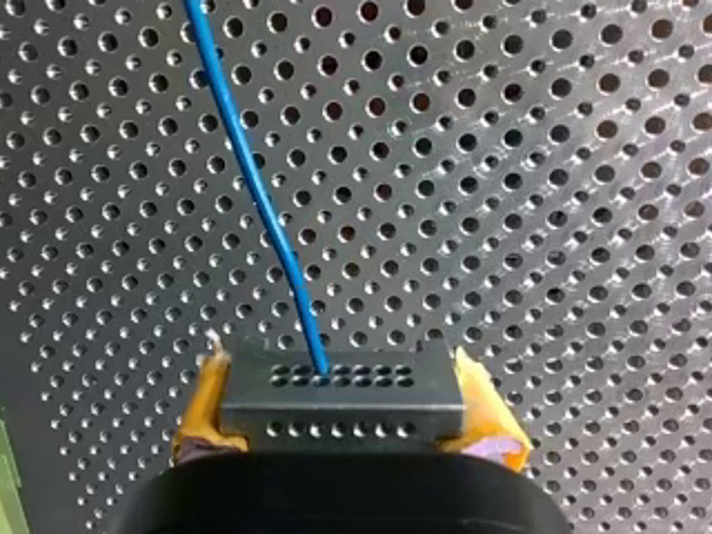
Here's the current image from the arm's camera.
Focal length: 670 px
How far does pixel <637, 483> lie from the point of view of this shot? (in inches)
About 14.9 inches.
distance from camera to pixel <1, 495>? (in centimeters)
42.9 centimeters or so.
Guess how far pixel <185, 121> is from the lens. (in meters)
Depth: 0.319 meters.
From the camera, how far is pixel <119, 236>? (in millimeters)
Around 347 millimeters.
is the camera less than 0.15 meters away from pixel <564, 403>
Nope.
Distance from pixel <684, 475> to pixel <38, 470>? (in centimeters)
I get 38.4 centimeters.
